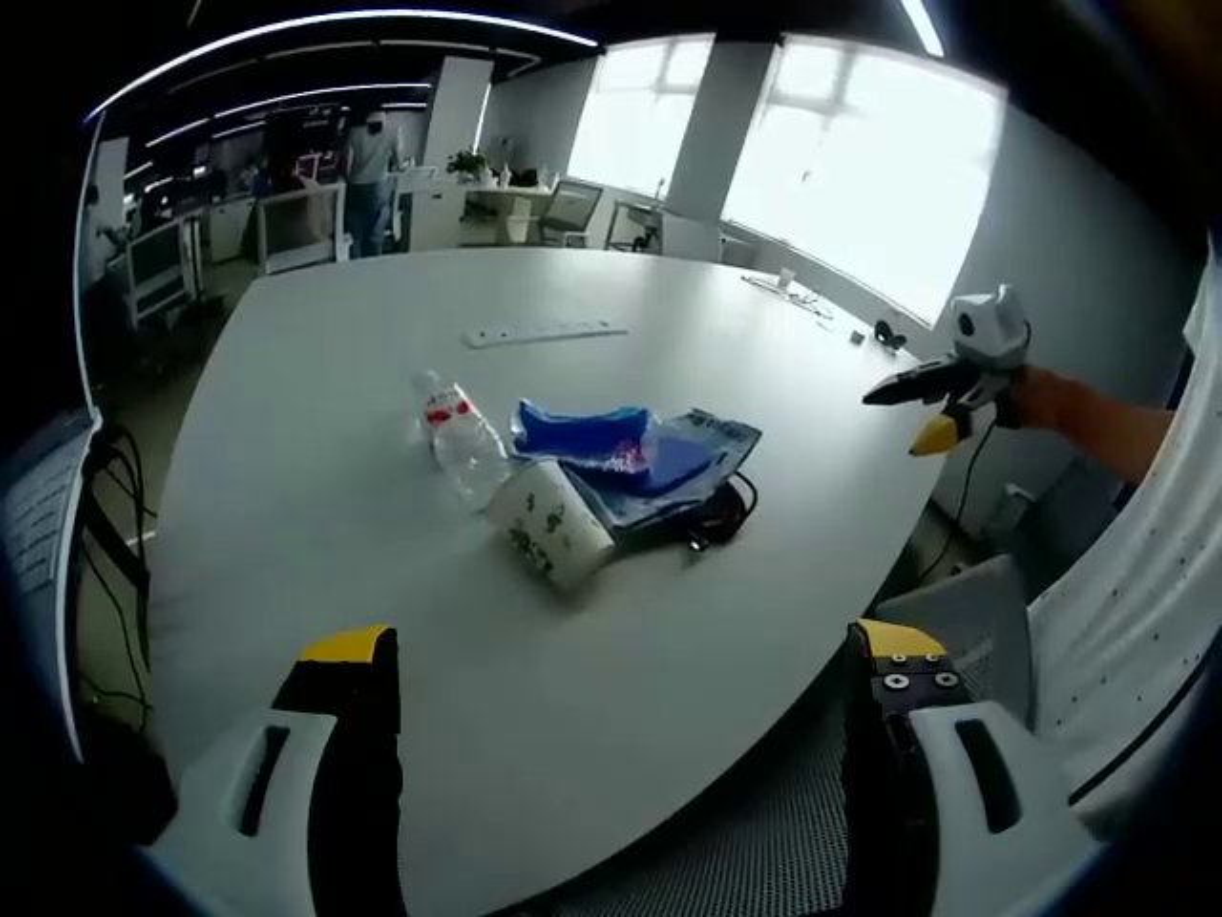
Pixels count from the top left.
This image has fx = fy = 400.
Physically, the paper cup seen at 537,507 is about 86 millimeters in length.
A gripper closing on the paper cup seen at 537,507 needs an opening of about 57 millimeters.
